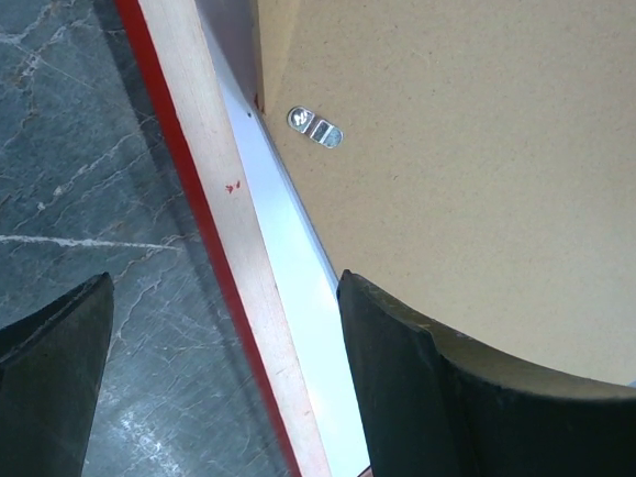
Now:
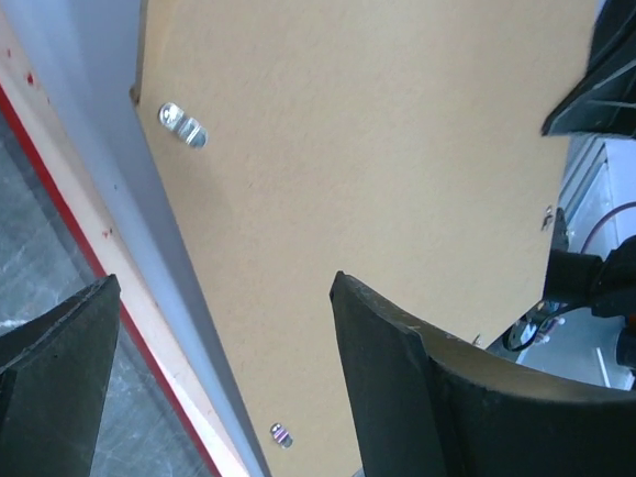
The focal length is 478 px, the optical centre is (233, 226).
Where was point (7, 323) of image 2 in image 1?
[86, 243]
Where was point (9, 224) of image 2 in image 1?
[106, 102]
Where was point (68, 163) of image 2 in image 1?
[203, 21]
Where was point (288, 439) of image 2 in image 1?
hidden
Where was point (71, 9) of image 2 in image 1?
out of view
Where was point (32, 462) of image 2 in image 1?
on the gripper
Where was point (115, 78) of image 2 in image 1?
out of view
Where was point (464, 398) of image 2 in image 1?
on the gripper
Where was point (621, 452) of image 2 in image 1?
on the gripper
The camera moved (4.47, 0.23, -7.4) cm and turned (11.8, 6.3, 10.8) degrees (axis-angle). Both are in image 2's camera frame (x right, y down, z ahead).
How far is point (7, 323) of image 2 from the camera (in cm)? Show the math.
Match in image 1: (86, 243)
Lens distortion: small
Corrected for the turn = (86, 243) rotated by (-11.8, -6.3, -10.8) degrees = (36, 381)
Shift in y = 381 - 323 = 58 px
Pixels from centre = 381 - 226 = 155 px
Depth = (focal length · move down - pixels from centre · move ahead) / shift = (478 · 0.23 - 155 · (-7.4)) / 58 = (109.94 - (-1147)) / 58 = 1256.94 / 58 = 21.7 cm
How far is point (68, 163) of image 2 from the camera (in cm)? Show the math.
Match in image 1: (203, 21)
Lens distortion: small
Corrected for the turn = (203, 21) rotated by (-11.8, -6.3, -10.8) degrees = (126, 140)
Shift in x = 126 - 68 = 58 px
Pixels from centre = 126 - 233 = -107 px
Depth = (focal length · move right - pixels from centre · move ahead) / shift = (478 · 4.47 - (-107) · (-7.4)) / 58 = (2136.66 - 791.8) / 58 = 1344.86 / 58 = 23.2 cm
